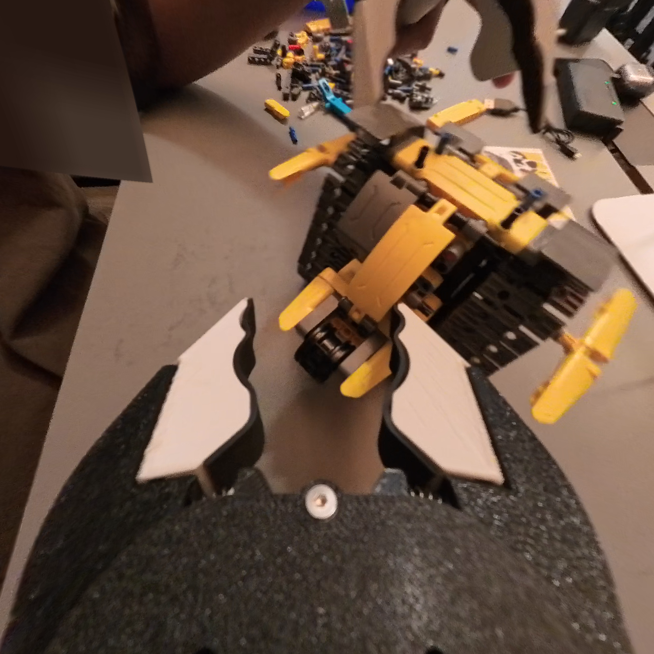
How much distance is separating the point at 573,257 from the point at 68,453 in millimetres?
296

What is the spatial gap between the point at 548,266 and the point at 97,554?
0.161 meters

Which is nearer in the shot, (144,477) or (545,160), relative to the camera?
(144,477)

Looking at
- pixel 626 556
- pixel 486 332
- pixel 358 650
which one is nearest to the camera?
pixel 358 650

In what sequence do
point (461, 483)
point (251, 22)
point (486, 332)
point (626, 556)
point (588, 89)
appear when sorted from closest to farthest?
point (461, 483)
point (486, 332)
point (626, 556)
point (251, 22)
point (588, 89)

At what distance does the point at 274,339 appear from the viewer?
0.726 feet

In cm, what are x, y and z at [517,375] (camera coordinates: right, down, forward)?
(15.5, 3.9, 22.3)

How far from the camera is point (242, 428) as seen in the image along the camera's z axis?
6.9 centimetres

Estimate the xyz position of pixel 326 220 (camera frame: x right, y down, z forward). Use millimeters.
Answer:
(-1, -63, 162)

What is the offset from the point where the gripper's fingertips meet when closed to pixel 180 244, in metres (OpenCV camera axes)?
(-0.134, -0.061, 0.099)

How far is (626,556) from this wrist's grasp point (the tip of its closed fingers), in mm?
253

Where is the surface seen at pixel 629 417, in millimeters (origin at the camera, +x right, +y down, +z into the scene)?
(237, 70, 214)

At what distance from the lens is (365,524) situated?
0.160ft

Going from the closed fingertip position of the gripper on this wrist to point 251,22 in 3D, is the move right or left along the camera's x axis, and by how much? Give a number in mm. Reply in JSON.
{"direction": "left", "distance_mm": 74}

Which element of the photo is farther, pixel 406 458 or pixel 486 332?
pixel 486 332

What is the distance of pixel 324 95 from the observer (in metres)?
0.342

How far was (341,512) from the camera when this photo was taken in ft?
0.167

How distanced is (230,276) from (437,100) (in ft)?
1.239

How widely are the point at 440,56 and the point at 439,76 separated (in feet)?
0.196

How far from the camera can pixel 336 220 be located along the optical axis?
15.8 centimetres

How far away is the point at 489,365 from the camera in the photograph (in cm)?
14.3

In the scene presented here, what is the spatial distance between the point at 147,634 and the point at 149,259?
264 millimetres

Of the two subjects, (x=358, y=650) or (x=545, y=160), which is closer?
(x=358, y=650)

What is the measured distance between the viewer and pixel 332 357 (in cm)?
15.3

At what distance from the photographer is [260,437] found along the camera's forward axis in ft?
0.245

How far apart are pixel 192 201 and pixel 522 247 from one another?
0.283 metres

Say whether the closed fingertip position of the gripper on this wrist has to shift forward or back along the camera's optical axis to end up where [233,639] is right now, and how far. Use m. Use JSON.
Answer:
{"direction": "back", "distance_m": 0.115}
